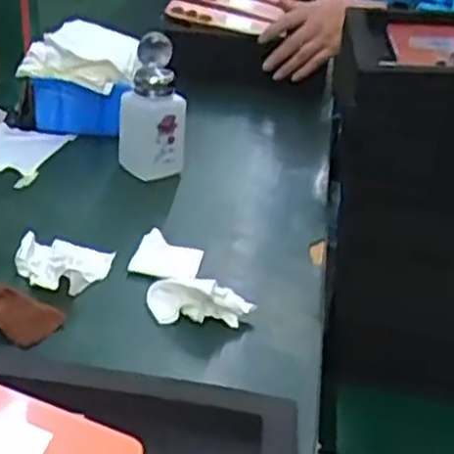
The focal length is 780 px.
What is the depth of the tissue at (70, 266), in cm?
62.5
